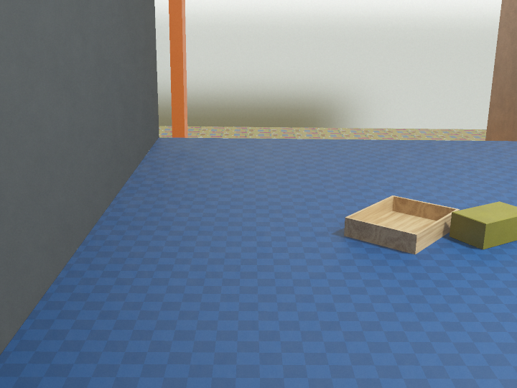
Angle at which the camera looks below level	16°
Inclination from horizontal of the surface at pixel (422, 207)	90°
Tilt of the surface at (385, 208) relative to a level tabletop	89°
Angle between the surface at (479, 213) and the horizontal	0°
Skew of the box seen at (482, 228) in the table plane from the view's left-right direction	32°
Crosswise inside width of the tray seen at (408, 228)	9 cm
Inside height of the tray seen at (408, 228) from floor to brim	2 cm
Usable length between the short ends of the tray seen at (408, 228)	12 cm
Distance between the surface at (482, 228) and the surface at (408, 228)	10 cm
